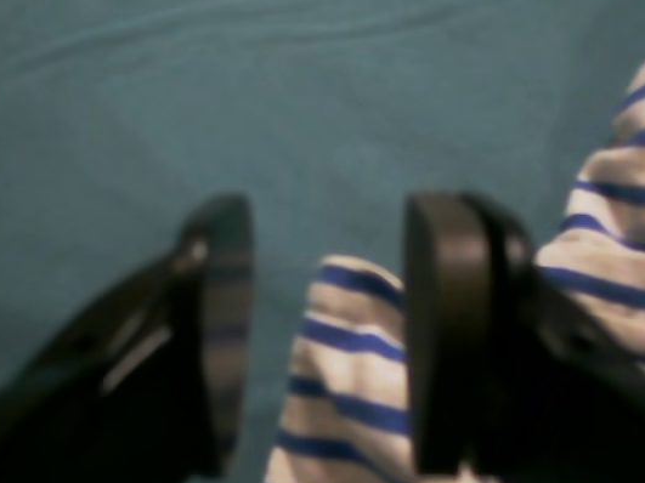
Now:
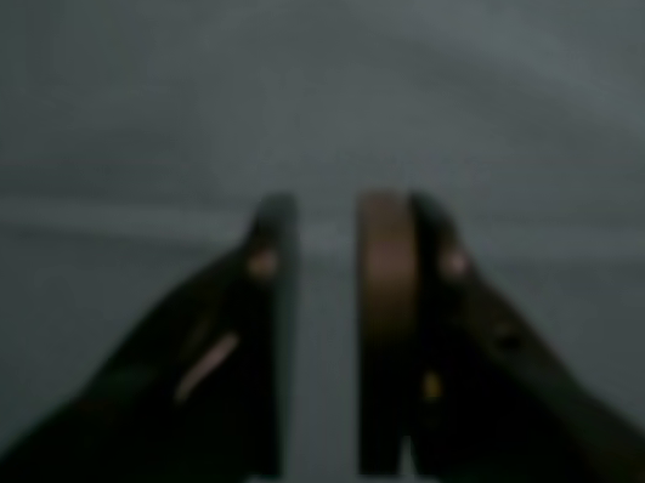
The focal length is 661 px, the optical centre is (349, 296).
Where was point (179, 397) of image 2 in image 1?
on the gripper
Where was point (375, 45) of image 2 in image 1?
out of view
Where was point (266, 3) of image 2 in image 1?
out of view
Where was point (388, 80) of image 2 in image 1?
out of view
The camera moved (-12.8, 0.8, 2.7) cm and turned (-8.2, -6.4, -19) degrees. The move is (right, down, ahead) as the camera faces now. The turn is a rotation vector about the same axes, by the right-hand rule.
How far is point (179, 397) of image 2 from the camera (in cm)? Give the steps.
Match in image 1: it moves with the camera, so can't triangulate
Depth ≈ 7.7 cm
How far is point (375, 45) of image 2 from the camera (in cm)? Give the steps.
Match in image 1: out of view, so can't triangulate
Depth ≈ 20.6 cm
